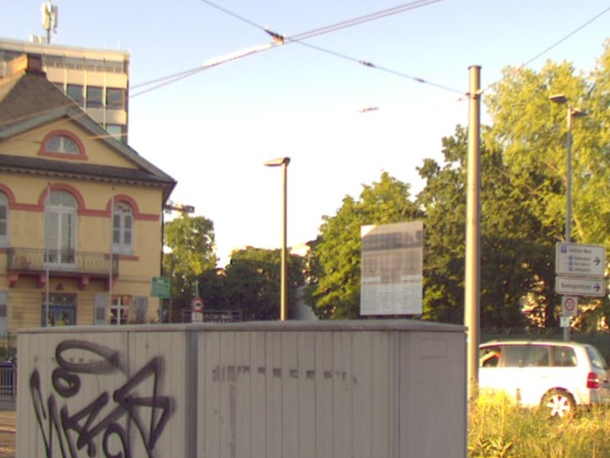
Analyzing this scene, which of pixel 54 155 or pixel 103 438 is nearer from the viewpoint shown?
pixel 103 438

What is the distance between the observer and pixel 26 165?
36.9 m

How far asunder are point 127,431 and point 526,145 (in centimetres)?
4828

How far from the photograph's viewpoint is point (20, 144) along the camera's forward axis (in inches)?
1464

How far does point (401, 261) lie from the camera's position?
5864 centimetres

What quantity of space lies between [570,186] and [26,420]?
5226 cm

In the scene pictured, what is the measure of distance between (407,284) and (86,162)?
26.5 meters

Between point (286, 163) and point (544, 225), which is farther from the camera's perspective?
point (544, 225)

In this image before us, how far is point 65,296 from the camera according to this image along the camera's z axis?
123 ft

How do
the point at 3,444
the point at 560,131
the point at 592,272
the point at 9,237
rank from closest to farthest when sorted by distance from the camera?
1. the point at 3,444
2. the point at 592,272
3. the point at 9,237
4. the point at 560,131

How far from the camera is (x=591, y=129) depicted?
183 ft

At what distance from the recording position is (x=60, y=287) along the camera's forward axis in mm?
37302

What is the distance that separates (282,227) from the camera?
1577cm

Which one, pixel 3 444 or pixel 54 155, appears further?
pixel 54 155

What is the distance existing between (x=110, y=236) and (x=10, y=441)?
27334 millimetres

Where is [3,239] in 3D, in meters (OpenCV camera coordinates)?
(-12.88, 0.46, 36.38)

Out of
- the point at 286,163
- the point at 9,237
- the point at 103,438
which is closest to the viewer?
the point at 103,438

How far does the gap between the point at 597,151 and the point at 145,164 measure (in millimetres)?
29150

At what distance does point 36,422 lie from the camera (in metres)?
15.5

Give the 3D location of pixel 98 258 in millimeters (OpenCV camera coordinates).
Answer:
(-9291, 1286, 38452)

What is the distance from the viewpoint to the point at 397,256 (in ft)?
194

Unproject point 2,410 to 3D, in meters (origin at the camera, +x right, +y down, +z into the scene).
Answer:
(-6.57, 3.79, 18.10)

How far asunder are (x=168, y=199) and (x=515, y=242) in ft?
92.8
